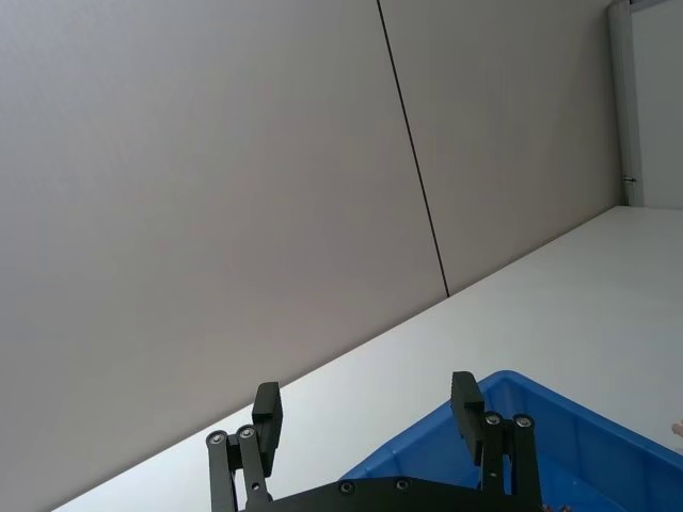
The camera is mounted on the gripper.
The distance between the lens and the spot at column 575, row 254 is 66.5 cm.
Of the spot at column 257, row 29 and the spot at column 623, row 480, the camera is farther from the spot at column 257, row 29.
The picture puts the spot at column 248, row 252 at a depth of 50.4 cm.
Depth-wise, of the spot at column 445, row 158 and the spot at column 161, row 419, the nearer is the spot at column 161, row 419.
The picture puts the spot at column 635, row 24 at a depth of 62.9 cm.
